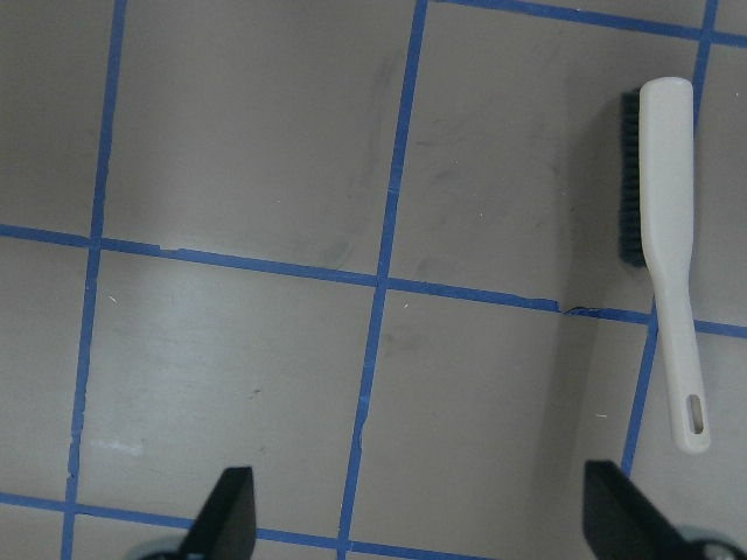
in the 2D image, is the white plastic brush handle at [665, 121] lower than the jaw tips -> no
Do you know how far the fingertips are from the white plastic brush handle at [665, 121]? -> 361 millimeters
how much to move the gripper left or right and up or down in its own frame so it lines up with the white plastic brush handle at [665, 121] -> right: 204 millimeters; up: 154 millimeters
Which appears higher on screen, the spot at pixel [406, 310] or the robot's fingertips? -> the spot at pixel [406, 310]
